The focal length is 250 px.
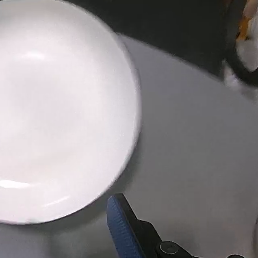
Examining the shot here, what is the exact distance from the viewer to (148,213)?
0.722ft

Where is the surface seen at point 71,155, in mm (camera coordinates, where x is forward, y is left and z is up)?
(177, 41, -19)

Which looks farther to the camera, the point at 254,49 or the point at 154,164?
the point at 254,49

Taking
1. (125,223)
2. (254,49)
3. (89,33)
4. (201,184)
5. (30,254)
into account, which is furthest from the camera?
(254,49)

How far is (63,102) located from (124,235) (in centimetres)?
11.9

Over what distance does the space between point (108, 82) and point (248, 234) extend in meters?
0.219

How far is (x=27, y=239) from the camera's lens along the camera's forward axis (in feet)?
0.650

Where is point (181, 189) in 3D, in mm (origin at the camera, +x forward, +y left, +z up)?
(226, -51, -54)

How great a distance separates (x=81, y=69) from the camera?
0.589 feet

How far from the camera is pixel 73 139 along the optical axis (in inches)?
7.08

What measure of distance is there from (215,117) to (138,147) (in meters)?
0.082

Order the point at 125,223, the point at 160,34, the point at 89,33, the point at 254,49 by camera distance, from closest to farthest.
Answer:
the point at 125,223
the point at 89,33
the point at 160,34
the point at 254,49

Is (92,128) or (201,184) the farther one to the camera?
(201,184)

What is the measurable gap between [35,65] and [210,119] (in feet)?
0.533

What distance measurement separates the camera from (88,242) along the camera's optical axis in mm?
209

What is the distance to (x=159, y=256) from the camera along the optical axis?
7.5 cm

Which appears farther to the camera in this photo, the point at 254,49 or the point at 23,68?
the point at 254,49

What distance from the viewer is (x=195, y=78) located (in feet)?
0.753

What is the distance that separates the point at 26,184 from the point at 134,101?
0.098 meters

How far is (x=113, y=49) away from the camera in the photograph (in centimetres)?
17.5

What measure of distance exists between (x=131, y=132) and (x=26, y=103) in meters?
0.082

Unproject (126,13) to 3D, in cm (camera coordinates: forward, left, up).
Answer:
(43.8, -0.7, 21.1)

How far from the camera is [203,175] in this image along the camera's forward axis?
230 mm
